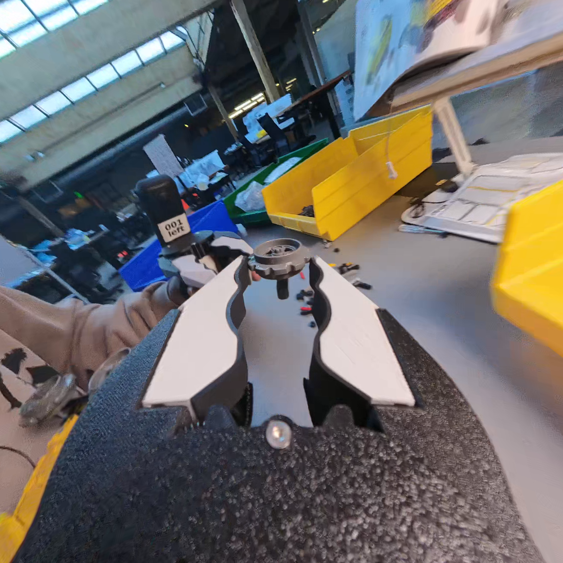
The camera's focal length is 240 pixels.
Can you measure the grey table at column 411, row 304 to the grey wheel at column 279, row 254?

0.175 m

Pixel column 318, row 96 from pixel column 542, row 447, distance?

3.852 m

depth from camera for the grey table at column 411, row 304

0.245 m

Is pixel column 307, row 167 nearer to the point the photo was taken from than pixel column 273, row 266? (yes/no)

no

Which is further off, pixel column 323, row 213 or pixel column 542, row 447?

pixel column 323, row 213

Is the grey wheel at column 279, row 254 nearer than 0.23 m to the camera or not? (yes/no)

yes

the depth at pixel column 356, row 136?

0.572 m

Farther one, pixel column 162, row 225 or pixel column 318, row 96?

pixel column 318, row 96

